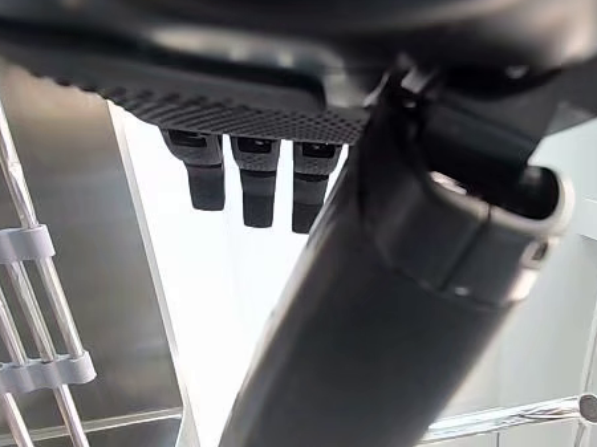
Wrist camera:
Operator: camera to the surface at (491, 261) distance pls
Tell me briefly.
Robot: 5.1 cm or so.
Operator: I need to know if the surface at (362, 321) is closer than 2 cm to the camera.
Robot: Nope
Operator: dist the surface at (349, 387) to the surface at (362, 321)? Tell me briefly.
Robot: Estimated: 1.3 cm.
